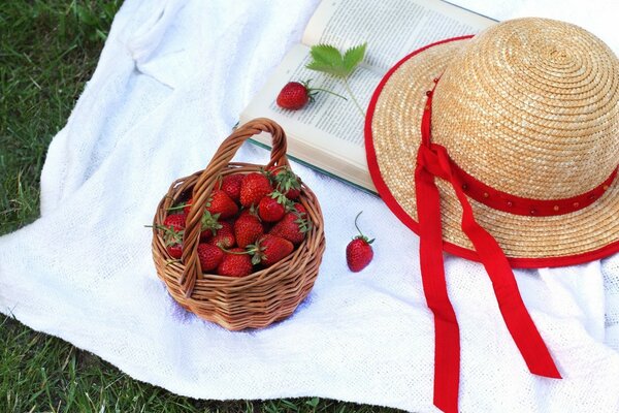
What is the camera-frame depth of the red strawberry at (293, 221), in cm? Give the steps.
Edge pixels: (272, 234), (302, 205)
Actual size parallel to the image plane ≈ 4.4 cm
Apparent size = sqrt((302 - 272)^2 + (234 - 205)^2) = 42 px
Focal length ≈ 1360 px
Distance = focal length * actual size / apparent size = 1360 * 4.4 / 42 = 142.5 cm
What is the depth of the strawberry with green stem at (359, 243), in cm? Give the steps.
Edge pixels: (361, 211), (358, 272)
Actual size parallel to the image plane ≈ 6.9 cm
Apparent size = sqrt((361 - 358)^2 + (272 - 211)^2) = 61 px
Distance = focal length * actual size / apparent size = 1360 * 6.9 / 61 = 153.8 cm
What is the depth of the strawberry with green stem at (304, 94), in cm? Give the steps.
Edge pixels: (278, 107), (338, 94)
Actual size parallel to the image plane ≈ 7.4 cm
Apparent size = sqrt((338 - 278)^2 + (107 - 94)^2) = 61 px
Distance = focal length * actual size / apparent size = 1360 * 7.4 / 61 = 165.0 cm
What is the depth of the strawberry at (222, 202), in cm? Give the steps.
Edge pixels: (212, 192), (235, 214)
Actual size parallel to the image plane ≈ 3.3 cm
Apparent size = sqrt((235 - 212)^2 + (214 - 192)^2) = 32 px
Distance = focal length * actual size / apparent size = 1360 * 3.3 / 32 = 140.2 cm
